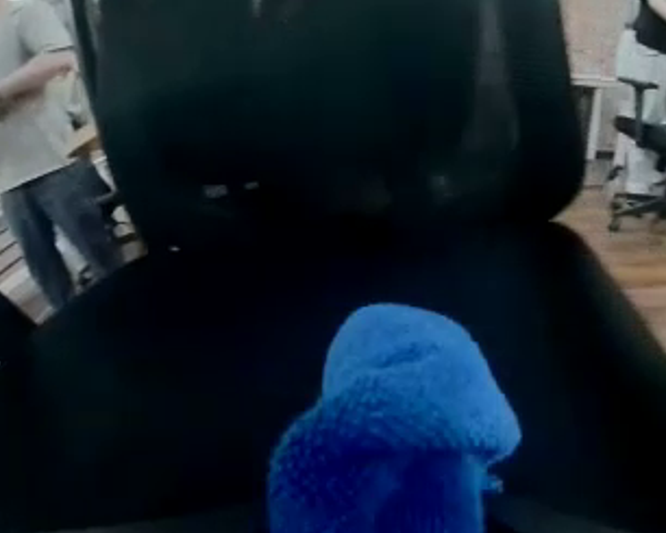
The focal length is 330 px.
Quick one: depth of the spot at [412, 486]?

Roughly 55 mm.

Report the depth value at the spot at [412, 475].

56 mm.

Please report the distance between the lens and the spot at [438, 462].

Close to 56 mm.

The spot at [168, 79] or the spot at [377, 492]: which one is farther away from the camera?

The spot at [168, 79] is the more distant one.

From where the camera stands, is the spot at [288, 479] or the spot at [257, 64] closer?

The spot at [288, 479].

